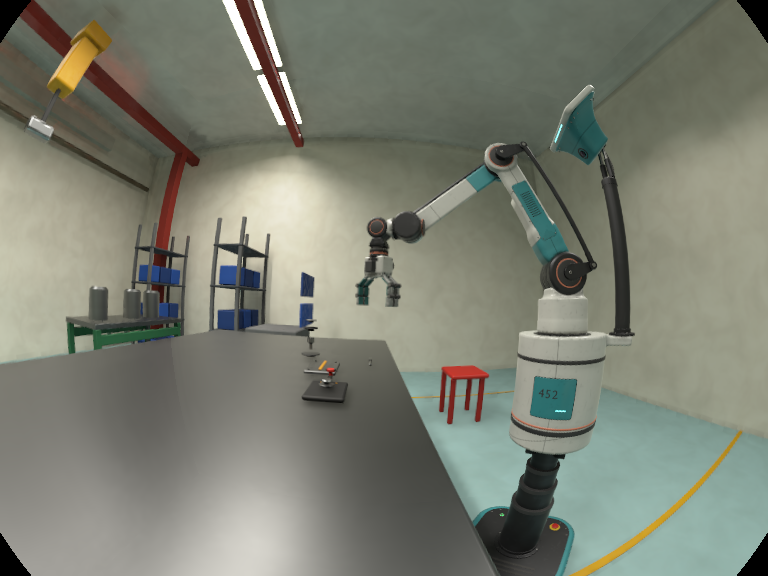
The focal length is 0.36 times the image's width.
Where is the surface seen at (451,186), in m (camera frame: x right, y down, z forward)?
(0.236, -0.356, 0.897)

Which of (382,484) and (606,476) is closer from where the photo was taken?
(382,484)

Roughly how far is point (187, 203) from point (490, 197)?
19.520 feet

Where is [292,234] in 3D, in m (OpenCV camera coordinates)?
(-1.559, -0.912, 4.442)

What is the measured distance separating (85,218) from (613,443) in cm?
763.9

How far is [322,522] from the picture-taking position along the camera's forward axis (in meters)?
0.26

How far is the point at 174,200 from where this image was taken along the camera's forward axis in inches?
151.46

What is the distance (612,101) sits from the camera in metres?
2.29

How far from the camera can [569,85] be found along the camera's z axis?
246.4 centimetres

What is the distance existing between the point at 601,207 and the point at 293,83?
4821 millimetres

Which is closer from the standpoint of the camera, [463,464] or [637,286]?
[463,464]

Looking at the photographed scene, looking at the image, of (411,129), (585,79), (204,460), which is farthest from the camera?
(411,129)

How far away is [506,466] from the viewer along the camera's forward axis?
151.9 centimetres

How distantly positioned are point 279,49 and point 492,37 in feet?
8.46

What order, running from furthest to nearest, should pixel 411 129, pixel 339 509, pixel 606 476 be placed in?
pixel 411 129, pixel 606 476, pixel 339 509

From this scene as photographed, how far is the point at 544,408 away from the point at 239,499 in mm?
726

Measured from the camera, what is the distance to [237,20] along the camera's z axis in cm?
166.2

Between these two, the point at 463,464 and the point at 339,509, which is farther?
the point at 463,464

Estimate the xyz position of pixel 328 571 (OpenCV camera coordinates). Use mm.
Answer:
(-59, 304, 176)

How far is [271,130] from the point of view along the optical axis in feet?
13.76

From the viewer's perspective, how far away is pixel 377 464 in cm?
42.5

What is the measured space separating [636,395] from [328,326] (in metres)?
4.66

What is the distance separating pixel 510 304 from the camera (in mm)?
4600
